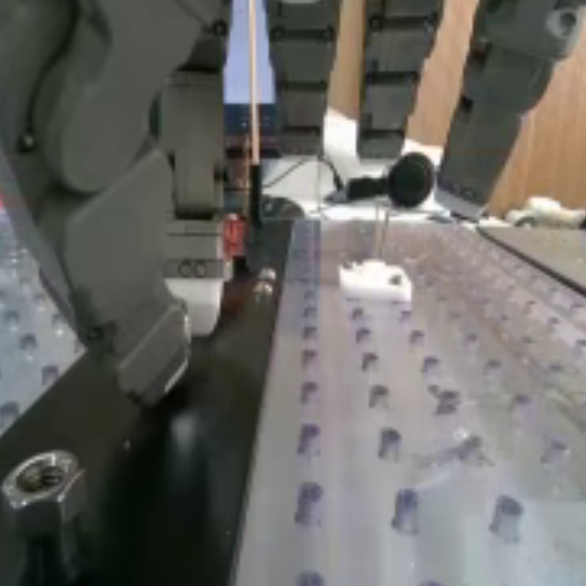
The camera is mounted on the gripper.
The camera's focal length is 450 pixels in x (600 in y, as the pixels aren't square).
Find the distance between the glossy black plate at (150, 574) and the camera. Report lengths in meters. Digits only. 0.084
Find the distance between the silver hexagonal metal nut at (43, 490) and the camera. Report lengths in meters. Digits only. 0.081
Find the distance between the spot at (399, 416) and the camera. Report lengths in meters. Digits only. 0.147
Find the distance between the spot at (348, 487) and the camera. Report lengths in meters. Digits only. 0.116
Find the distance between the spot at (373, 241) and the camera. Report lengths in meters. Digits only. 0.380
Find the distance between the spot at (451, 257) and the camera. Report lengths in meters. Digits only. 0.344
